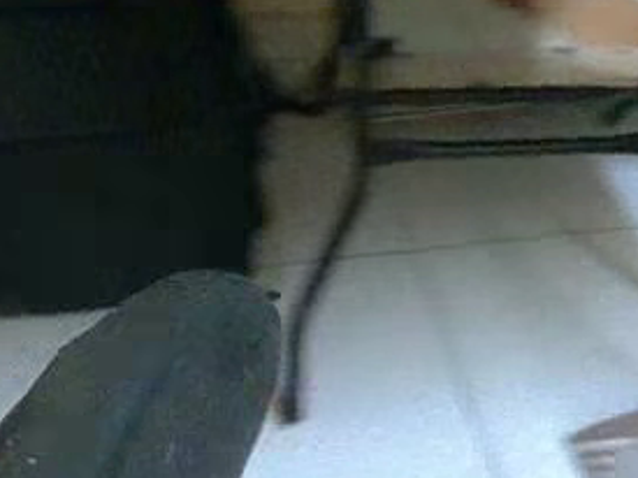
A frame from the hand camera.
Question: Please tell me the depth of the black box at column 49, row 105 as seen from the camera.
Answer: 0.986 m

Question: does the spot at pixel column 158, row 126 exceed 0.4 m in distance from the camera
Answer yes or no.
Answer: yes

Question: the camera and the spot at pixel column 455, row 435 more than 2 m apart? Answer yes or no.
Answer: no

